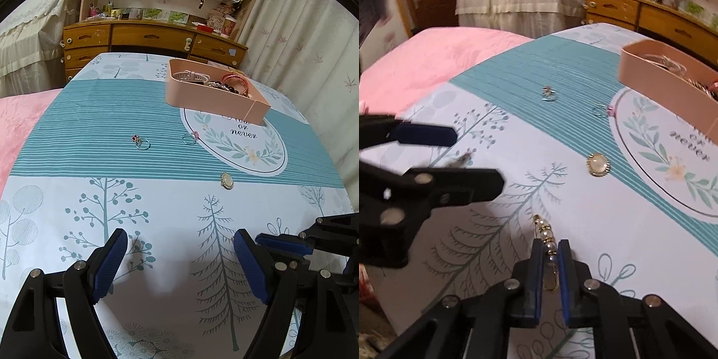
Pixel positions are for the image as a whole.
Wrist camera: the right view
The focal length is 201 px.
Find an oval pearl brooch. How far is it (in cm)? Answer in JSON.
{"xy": [597, 164], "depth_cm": 15.7}
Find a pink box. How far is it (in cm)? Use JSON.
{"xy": [674, 99], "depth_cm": 18.2}
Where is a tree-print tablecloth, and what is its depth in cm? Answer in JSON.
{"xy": [631, 229], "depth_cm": 13.5}
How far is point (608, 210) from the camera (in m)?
0.143
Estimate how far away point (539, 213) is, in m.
0.144
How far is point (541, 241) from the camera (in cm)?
11.7
